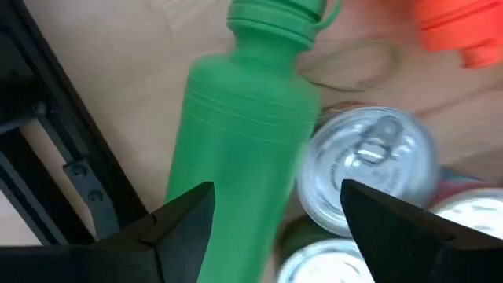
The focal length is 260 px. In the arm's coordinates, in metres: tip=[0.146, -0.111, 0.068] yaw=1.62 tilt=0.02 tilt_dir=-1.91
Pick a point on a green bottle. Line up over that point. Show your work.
Green bottle: at (244, 149)
Spot straight below the gripper: (274, 169)
Error right in the picture ≈ -0.015 m
Error up in the picture ≈ 0.011 m
Picture right, in the arm's axes = (cos(yaw), sin(yaw)) = (cos(1.62), sin(1.62)) = (-0.049, 0.999)
Picture up, in the arm's axes = (-sin(yaw), cos(yaw)) = (-0.999, -0.049)
Move = error right × picture right + error up × picture up = -0.015 × (-0.049, 0.999) + 0.011 × (-0.999, -0.049) = (-0.010, -0.016) m
Target = tip + move = (0.146, -0.111) + (-0.010, -0.016) = (0.136, -0.127) m
Distance to move = √((-0.010)² + (-0.016)²) = 0.019 m
Lined up before the move (within 0.02 m)? 0.019 < 0.02, so yes
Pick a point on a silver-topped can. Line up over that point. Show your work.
Silver-topped can: at (369, 167)
Spot straight below the gripper: (274, 169)
Error right in the picture ≈ 0.060 m
Error up in the picture ≈ -0.012 m
Picture right, in the arm's axes = (cos(yaw), sin(yaw)) = (cos(1.62), sin(1.62)) = (-0.049, 0.999)
Picture up, in the arm's axes = (-sin(yaw), cos(yaw)) = (-0.999, -0.049)
Move = error right × picture right + error up × picture up = 0.060 × (-0.049, 0.999) + (-0.012) × (-0.999, -0.049) = (0.009, 0.061) m
Target = tip + move = (0.146, -0.111) + (0.009, 0.061) = (0.155, -0.050) m
Distance to move = √(0.009² + 0.061²) = 0.062 m
Lined up before the move (within 0.02 m)? 0.062 ≥ 0.02, so no
